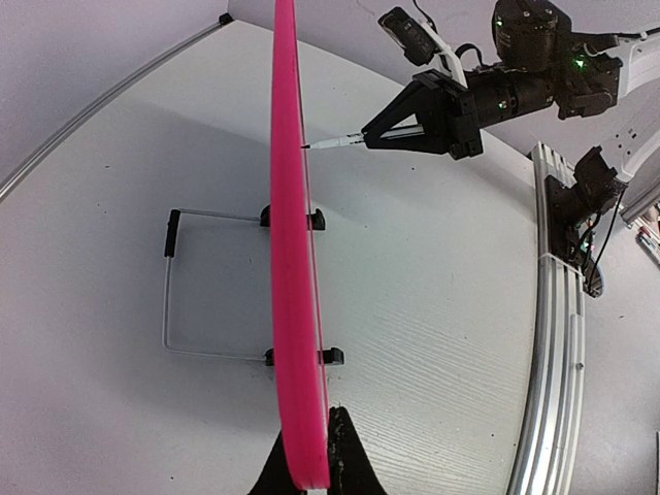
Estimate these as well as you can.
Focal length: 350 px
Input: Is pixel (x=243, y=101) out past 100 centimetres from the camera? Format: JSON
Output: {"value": false}
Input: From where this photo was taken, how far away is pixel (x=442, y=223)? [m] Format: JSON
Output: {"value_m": 0.462}
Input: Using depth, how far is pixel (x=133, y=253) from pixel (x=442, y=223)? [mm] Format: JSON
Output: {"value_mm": 389}
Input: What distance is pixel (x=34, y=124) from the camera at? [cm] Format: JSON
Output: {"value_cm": 36.3}
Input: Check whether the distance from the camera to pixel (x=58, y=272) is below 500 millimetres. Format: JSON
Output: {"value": true}
